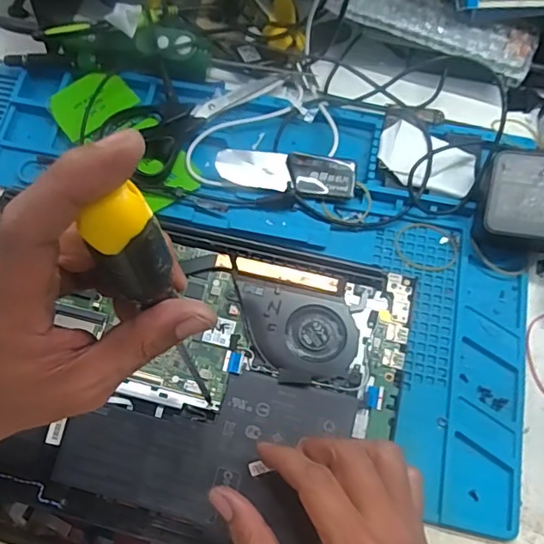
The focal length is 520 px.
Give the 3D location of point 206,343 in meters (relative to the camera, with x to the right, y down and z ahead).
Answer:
(-0.051, 0.055, 0.375)

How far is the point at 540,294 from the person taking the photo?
43.6 cm

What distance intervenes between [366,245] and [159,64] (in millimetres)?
233

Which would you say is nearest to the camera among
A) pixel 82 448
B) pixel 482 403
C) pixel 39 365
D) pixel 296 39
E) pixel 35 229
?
pixel 35 229

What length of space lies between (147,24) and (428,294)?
1.057 feet

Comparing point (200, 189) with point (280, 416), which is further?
point (200, 189)

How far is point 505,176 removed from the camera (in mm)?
429

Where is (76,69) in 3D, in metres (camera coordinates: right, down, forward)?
(-0.178, -0.176, 0.461)

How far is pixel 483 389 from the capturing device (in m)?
0.398

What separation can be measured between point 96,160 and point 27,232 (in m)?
0.036

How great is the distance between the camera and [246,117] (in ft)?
1.539

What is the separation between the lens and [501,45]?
48.6cm

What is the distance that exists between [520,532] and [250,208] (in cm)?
30.0

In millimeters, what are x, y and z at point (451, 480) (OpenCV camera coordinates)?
(119, 147, 368)

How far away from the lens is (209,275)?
0.398 meters

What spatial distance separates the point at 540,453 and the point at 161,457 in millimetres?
266

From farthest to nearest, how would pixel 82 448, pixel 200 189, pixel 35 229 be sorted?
pixel 200 189 → pixel 82 448 → pixel 35 229

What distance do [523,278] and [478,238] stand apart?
0.148ft

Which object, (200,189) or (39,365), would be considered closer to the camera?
(39,365)

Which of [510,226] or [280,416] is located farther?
[510,226]

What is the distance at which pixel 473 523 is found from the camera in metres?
0.357

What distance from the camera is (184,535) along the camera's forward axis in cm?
32.0

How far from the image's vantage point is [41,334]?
0.195 meters
